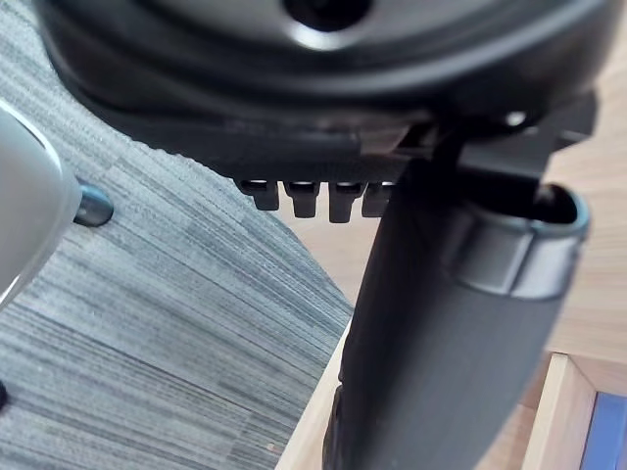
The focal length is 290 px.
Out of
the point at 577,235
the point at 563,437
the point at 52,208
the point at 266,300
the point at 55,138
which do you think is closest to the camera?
the point at 577,235

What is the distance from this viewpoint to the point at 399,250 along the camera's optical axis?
48mm

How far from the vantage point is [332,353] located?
0.722 metres

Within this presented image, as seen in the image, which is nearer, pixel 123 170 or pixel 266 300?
pixel 123 170

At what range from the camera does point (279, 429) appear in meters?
0.641

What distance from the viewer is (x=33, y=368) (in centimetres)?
43.6

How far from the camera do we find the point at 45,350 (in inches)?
17.47

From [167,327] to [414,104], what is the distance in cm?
60.1

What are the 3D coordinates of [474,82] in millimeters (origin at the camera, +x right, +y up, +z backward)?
(20, 23, -40)

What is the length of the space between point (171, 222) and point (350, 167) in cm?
56.3

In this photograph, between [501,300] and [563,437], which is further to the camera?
[563,437]

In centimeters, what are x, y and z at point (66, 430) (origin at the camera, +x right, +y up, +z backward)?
(-41.1, -28.6, -45.2)

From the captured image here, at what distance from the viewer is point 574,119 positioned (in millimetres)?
43

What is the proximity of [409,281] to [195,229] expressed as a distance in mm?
587

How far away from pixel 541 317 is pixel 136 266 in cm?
59.6

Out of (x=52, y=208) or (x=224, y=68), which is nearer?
(x=224, y=68)

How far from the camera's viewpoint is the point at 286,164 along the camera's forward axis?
2.62 inches

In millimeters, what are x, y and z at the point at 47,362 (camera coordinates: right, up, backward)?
(-431, -175, -445)

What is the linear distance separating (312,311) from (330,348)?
10.7 cm

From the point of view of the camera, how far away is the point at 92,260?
0.481 metres

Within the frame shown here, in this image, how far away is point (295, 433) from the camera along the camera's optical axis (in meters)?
0.654

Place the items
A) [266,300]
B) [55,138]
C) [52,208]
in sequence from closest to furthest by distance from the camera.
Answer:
1. [52,208]
2. [55,138]
3. [266,300]

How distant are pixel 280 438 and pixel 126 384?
0.335 m
